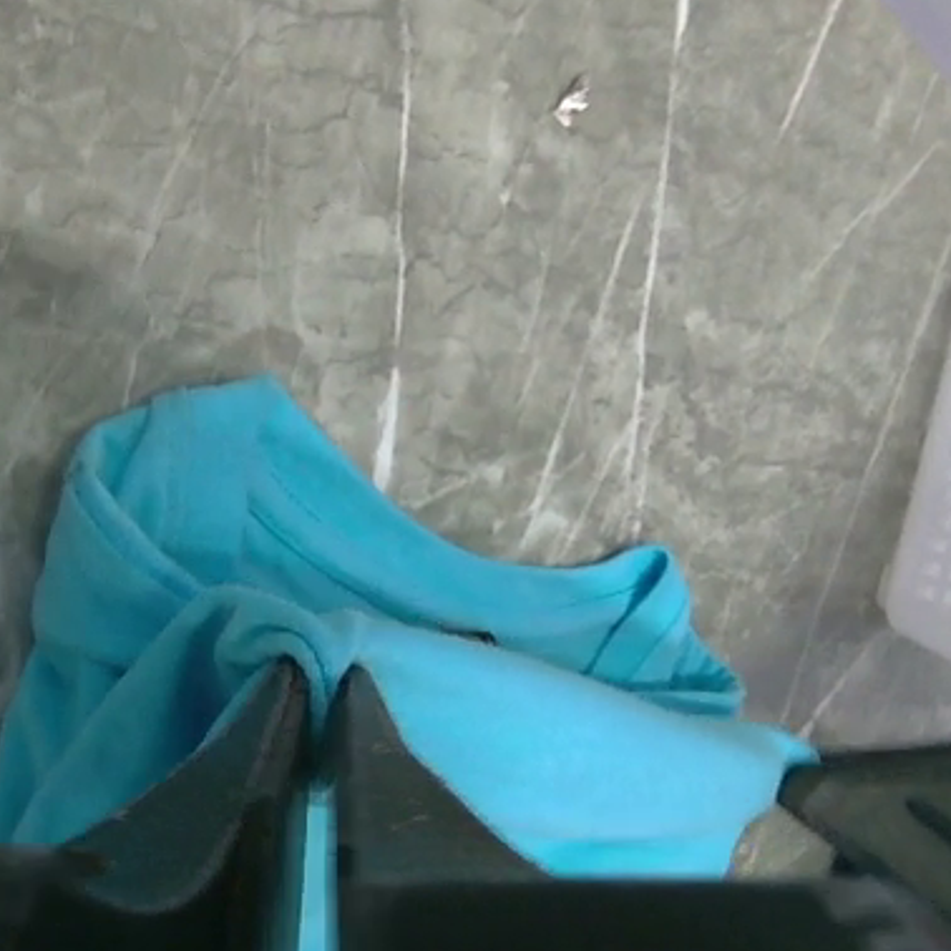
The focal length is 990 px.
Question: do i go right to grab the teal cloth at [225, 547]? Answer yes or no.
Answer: no

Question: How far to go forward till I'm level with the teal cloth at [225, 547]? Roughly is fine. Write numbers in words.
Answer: forty-six millimetres

